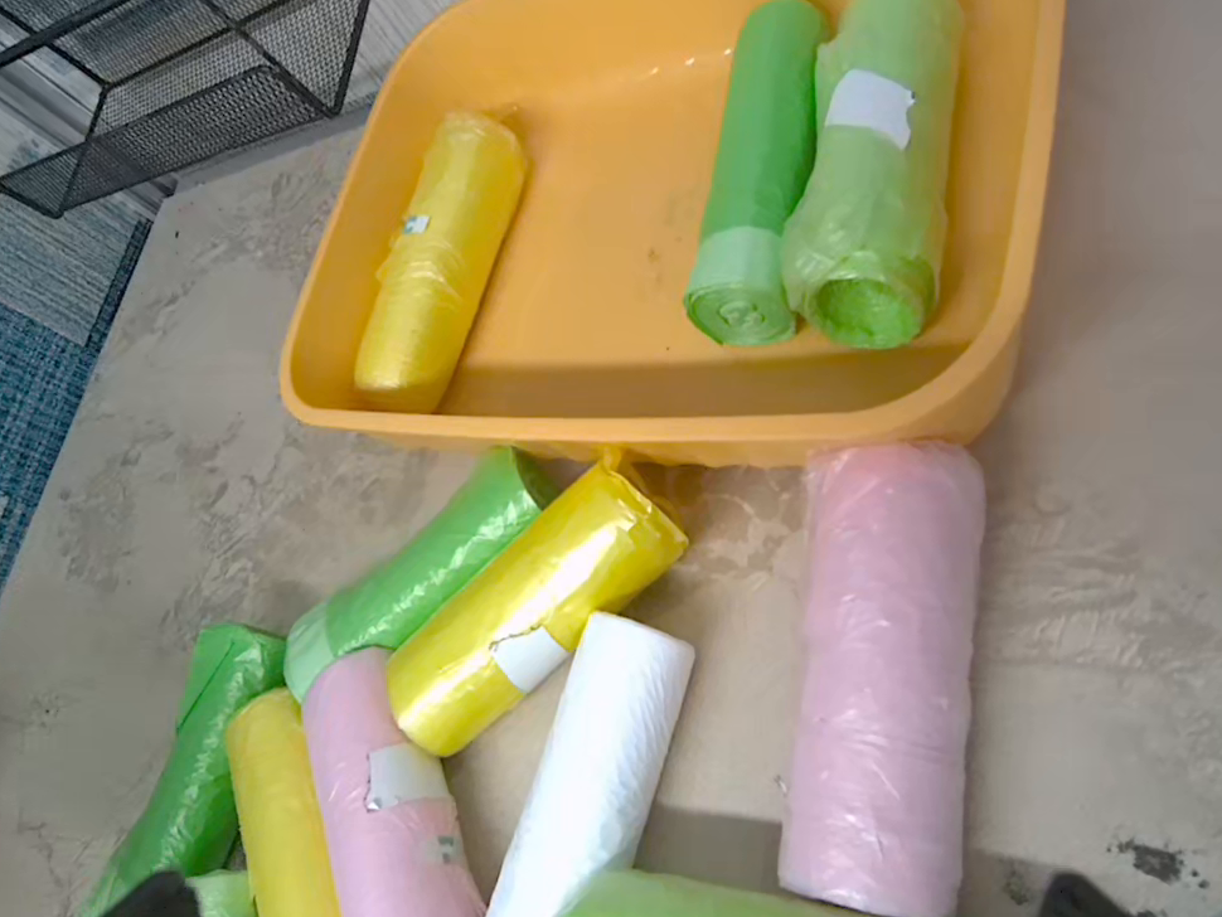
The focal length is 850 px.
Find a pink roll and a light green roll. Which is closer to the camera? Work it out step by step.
Pink roll: pixel (893, 503), depth: about 27.2 cm
Light green roll: pixel (742, 314), depth: about 35.1 cm
Compare the depths: 27.2 < 35.1
Closer to the camera: pink roll
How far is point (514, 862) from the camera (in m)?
0.305
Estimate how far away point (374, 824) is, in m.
0.331
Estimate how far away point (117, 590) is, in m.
0.575
